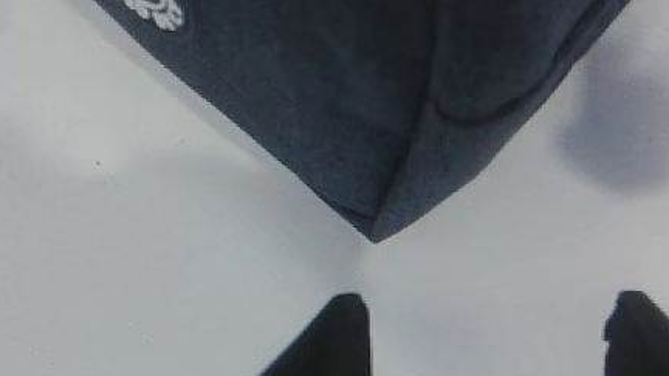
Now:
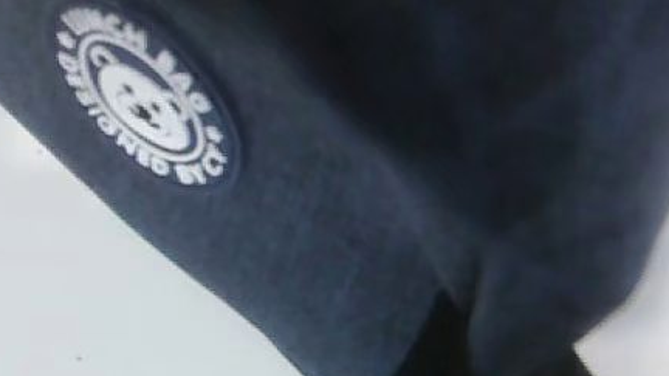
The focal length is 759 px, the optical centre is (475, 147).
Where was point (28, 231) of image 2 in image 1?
[19, 81]
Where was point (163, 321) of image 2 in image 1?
[147, 165]
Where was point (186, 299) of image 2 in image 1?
[169, 146]
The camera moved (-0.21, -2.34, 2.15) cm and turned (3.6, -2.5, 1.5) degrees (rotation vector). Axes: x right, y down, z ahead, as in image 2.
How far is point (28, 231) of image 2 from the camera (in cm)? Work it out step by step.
In image 1: (19, 81)
Lens distortion: small
Without the rotation = (19, 81) rotated by (-3.6, 2.5, -1.5) degrees = (63, 141)
Parallax in y = 141 - 231 = -90 px
Pixels from centre = 141 - 147 = -6 px
Depth = (focal length * move down - pixels from centre * move ahead) / parallax = (759 * (-2.34) - (-6) * 2.15) / (-90) = (-1776.06 - (-12.9)) / (-90) = -1763.16 / (-90) = 19.6 cm
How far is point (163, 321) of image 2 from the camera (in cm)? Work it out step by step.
In image 1: (147, 165)
Lens distortion: small
Without the rotation = (147, 165) rotated by (-3.6, 2.5, -1.5) degrees = (186, 220)
Parallax in y = 220 - 321 = -101 px
Pixels from centre = 220 - 147 = 73 px
Depth = (focal length * move down - pixels from centre * move ahead) / parallax = (759 * (-2.34) - 73 * 2.15) / (-101) = (-1776.06 - 156.95) / (-101) = -1933.01 / (-101) = 19.1 cm
